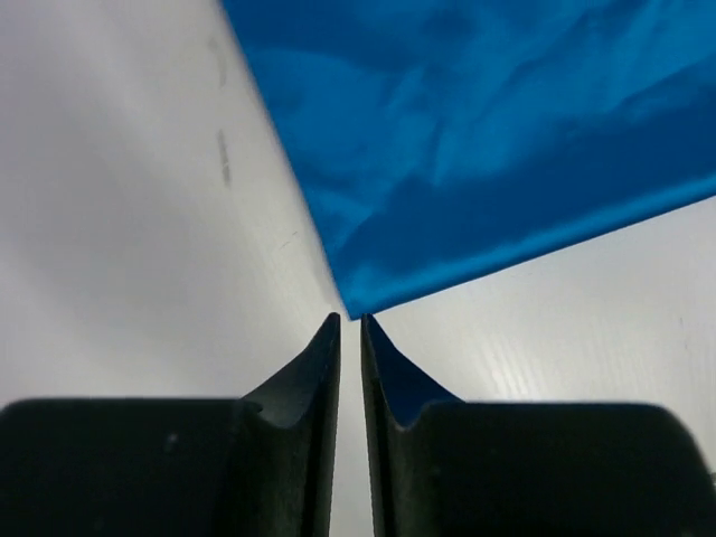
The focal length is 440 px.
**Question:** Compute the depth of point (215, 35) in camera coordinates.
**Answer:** ~18.3 centimetres

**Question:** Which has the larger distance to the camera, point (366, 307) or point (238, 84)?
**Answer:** point (366, 307)

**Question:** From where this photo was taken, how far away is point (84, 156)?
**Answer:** ~19.8 centimetres

